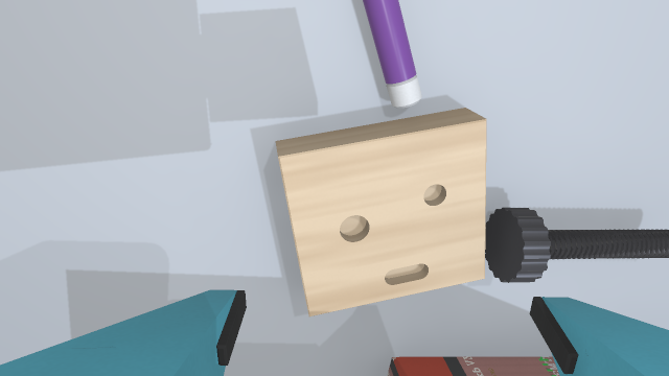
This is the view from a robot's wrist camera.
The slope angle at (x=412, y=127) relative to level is 89°.
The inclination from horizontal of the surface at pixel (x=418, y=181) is 0°.
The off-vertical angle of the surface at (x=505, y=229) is 0°.
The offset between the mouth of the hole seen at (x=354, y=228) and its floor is 5 mm.
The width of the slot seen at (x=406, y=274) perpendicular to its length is 7 mm.
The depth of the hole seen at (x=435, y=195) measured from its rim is 4 mm.
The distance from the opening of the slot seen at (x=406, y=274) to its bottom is 5 mm.
